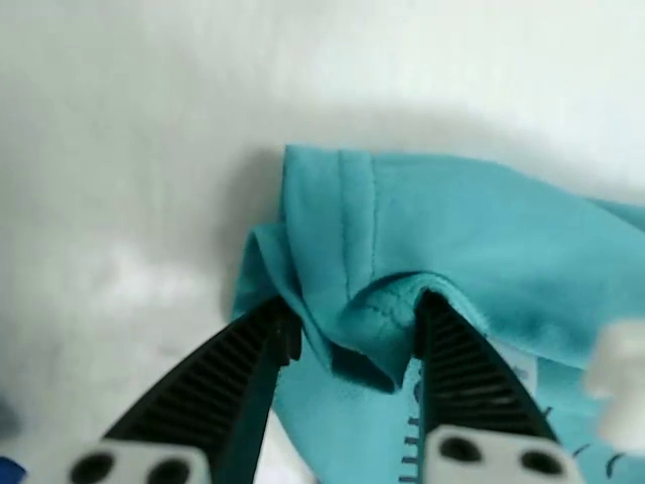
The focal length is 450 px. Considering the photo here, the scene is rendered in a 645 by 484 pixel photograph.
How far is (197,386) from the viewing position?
0.093 meters

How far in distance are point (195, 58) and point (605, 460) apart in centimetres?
17.1

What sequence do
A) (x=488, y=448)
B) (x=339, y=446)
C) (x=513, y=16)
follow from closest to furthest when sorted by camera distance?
(x=488, y=448)
(x=513, y=16)
(x=339, y=446)

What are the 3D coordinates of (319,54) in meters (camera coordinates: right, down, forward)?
(0.000, -0.047, 0.116)

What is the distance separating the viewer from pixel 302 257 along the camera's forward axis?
0.400 ft

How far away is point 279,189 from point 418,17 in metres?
0.056

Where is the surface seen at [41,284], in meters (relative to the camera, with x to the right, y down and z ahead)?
(-0.081, 0.012, 0.132)

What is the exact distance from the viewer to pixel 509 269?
12.7 centimetres

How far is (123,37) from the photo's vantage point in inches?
4.43

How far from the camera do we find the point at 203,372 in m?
0.097

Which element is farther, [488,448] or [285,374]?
[285,374]

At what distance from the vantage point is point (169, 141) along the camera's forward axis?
0.396 feet

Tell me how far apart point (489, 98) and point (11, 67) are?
122 mm

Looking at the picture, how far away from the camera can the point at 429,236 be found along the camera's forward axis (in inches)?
4.78

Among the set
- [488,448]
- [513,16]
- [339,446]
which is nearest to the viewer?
[488,448]

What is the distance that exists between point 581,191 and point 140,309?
0.432 feet

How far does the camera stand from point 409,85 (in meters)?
0.119

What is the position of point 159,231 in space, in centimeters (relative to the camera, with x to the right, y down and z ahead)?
(-4.6, -0.3, 12.8)

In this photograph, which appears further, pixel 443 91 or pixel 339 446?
pixel 339 446

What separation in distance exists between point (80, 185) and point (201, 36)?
51 mm

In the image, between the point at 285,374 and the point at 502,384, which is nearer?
the point at 502,384

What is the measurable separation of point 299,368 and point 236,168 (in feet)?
0.200

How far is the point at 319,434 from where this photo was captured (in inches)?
5.67
